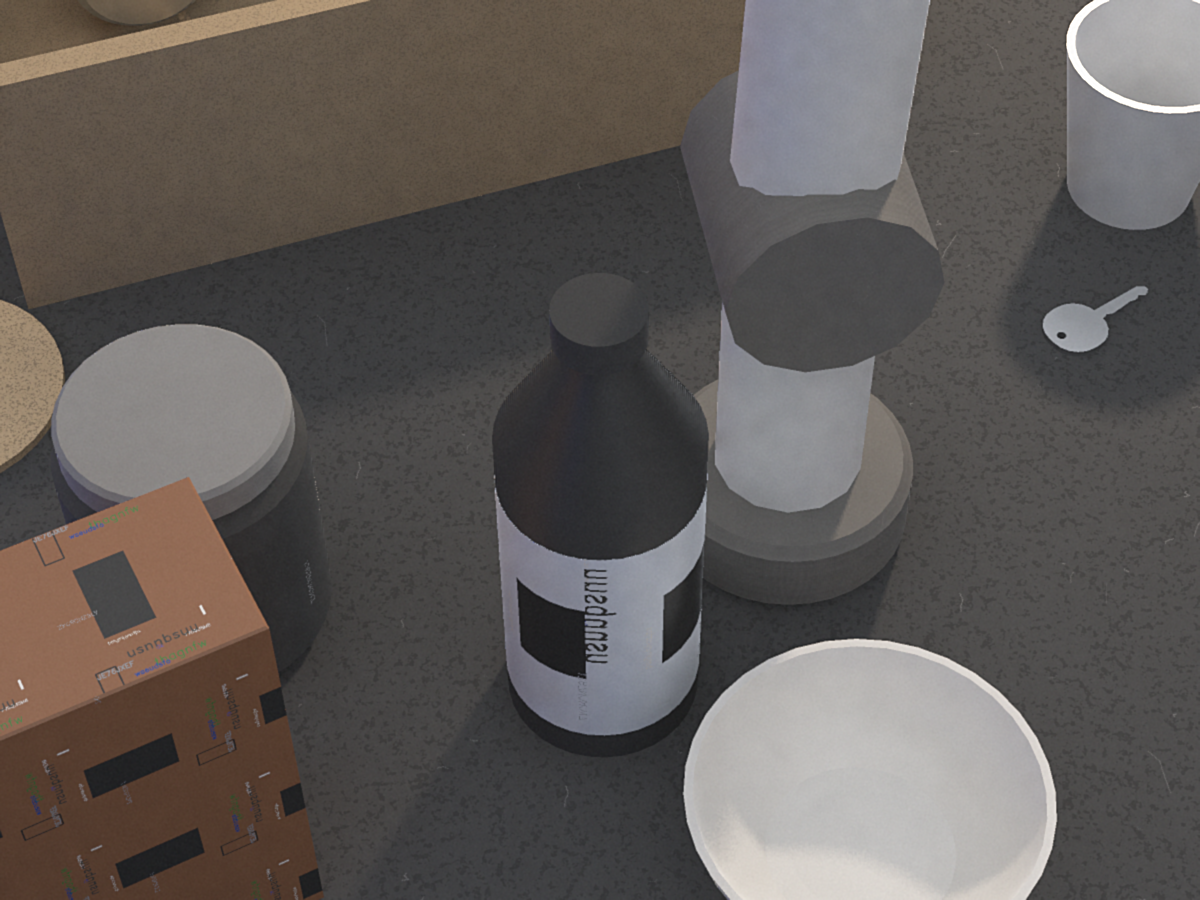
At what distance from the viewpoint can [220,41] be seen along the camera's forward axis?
0.908 metres

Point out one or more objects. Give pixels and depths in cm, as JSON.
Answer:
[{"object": "bowl", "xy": [868, 781], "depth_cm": 82.9}, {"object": "bottle", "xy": [601, 529], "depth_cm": 73.6}]

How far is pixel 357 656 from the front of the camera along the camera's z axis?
869 mm

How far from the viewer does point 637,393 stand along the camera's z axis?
72.1cm

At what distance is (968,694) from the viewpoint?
814 millimetres

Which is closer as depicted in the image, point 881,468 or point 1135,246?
point 881,468

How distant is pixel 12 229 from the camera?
3.095 feet

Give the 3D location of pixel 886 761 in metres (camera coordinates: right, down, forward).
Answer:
(0.101, 0.110, 0.831)

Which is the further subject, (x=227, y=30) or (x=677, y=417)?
(x=227, y=30)

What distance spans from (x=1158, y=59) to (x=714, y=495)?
298 mm

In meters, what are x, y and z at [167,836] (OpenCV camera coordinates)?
(-0.134, 0.120, 0.732)

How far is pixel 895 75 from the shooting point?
708 millimetres

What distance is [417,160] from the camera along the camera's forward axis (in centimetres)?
99.1

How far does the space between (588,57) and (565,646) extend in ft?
0.977

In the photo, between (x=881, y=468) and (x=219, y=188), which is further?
(x=219, y=188)

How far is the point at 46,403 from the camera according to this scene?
941mm

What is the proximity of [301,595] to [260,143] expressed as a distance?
212 millimetres

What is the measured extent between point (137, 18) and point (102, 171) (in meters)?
0.165
